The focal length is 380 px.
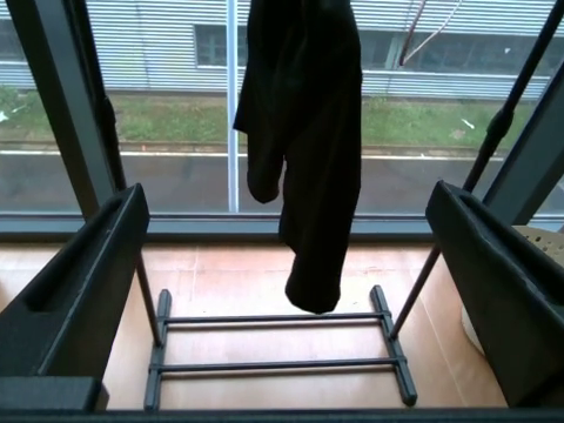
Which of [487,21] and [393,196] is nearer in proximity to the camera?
[487,21]

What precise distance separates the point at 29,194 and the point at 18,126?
13.47 inches

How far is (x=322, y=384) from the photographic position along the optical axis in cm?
117.8

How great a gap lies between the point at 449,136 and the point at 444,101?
0.154m

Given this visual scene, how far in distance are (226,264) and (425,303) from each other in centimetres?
76.0

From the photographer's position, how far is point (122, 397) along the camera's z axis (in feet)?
3.623

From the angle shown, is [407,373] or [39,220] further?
[39,220]

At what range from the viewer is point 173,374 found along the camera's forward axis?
1.167 metres

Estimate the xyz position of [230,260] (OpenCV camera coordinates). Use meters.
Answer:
(-0.205, 0.193, 1.526)

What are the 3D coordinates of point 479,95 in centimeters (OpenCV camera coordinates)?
(65.9, -38.7, 130.8)

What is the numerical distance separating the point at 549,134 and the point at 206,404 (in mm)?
1398

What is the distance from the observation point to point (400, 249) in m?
1.623

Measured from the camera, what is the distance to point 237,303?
1379mm

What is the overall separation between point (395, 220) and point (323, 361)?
717 millimetres

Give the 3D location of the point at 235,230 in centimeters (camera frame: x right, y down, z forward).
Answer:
(-19.3, 7.8, 158.0)

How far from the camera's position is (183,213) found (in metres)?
1.627

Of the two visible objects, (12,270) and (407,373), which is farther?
(12,270)

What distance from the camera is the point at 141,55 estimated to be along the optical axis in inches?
45.42

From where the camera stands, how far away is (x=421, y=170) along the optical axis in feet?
5.031

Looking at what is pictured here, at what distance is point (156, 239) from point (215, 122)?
22.03 inches

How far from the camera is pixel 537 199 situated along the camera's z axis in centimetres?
139.6
